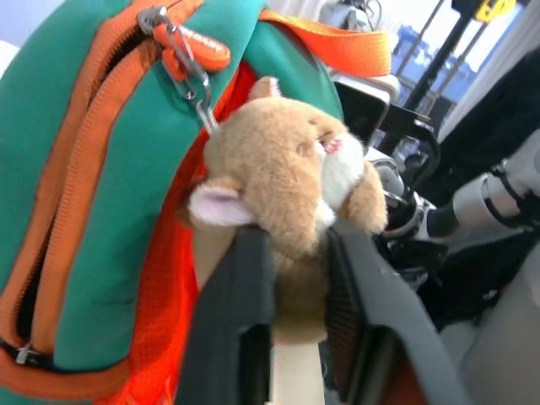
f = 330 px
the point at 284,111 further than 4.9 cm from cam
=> yes
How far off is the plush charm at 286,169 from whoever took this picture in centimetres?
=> 8.6 cm
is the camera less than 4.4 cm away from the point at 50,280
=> no
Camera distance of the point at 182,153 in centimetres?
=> 10.2 cm
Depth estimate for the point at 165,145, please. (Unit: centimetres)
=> 9.9 cm
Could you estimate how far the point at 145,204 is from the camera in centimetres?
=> 10.1 cm
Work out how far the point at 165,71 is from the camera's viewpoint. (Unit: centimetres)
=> 10.1 cm
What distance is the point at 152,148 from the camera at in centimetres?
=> 9.7 cm
